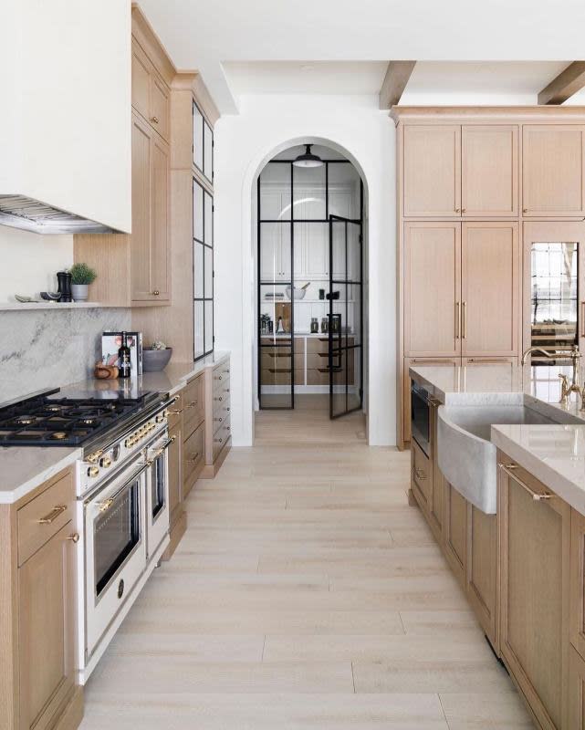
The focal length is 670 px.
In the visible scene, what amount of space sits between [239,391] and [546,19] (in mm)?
3590

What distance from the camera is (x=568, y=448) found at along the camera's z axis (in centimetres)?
187

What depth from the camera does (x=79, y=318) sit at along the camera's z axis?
12.1 feet

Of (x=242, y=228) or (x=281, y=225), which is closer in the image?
(x=242, y=228)

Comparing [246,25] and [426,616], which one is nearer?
[426,616]

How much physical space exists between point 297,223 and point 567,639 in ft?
23.9

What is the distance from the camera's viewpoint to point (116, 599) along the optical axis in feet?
7.63

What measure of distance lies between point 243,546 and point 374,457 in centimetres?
220

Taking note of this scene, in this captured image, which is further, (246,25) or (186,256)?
(186,256)

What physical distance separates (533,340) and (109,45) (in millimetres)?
4253

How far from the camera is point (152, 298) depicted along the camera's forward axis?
422 centimetres

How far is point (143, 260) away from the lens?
4.04m

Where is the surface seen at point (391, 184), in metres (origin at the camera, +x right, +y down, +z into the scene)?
(0.85, -1.56, 5.82)

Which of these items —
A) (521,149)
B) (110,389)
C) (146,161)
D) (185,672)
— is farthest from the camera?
(521,149)

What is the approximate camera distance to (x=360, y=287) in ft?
24.7

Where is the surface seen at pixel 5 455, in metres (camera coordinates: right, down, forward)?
(-0.81, 0.26, 1.90)

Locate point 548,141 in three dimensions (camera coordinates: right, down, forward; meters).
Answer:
(2.14, -1.86, 5.60)

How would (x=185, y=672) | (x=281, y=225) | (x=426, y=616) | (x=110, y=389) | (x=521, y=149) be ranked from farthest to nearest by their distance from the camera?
1. (x=281, y=225)
2. (x=521, y=149)
3. (x=110, y=389)
4. (x=426, y=616)
5. (x=185, y=672)

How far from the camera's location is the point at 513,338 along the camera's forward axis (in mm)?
5668

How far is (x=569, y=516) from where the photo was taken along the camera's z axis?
157cm

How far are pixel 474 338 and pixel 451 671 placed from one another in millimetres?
3752

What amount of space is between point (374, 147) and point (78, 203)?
13.2 feet

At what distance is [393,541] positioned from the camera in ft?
11.6
